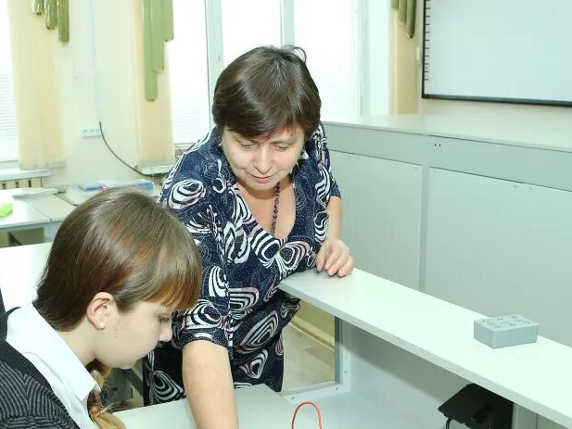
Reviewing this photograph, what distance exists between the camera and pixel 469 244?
139 inches

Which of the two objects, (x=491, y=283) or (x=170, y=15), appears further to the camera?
(x=170, y=15)

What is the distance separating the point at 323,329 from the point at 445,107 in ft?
9.74

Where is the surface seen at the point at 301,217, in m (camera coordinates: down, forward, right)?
(0.01, 1.75, 0.03)

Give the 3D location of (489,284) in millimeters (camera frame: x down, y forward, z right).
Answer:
(300, 3421, 851)

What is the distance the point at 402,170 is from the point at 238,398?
241 cm

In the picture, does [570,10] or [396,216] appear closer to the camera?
[396,216]

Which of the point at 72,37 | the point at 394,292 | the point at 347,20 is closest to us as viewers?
the point at 394,292

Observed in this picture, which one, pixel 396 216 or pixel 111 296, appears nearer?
pixel 111 296

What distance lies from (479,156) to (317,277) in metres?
1.85

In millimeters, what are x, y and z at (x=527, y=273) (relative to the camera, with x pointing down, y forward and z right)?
(238, 3222, 947)

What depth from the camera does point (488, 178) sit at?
3.41 m

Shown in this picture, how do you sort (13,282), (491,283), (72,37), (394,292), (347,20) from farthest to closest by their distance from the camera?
(347,20) → (72,37) → (491,283) → (13,282) → (394,292)

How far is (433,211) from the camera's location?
374 centimetres

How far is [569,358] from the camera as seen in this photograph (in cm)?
126

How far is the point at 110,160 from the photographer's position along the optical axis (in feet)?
18.1

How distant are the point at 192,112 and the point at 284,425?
4615mm

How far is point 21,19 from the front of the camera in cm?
497

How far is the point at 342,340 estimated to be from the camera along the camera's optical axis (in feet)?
6.35

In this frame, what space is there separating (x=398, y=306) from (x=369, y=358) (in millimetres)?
350

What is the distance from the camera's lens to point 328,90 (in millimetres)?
6528

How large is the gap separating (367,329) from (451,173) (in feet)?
7.41

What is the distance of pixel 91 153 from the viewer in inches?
214
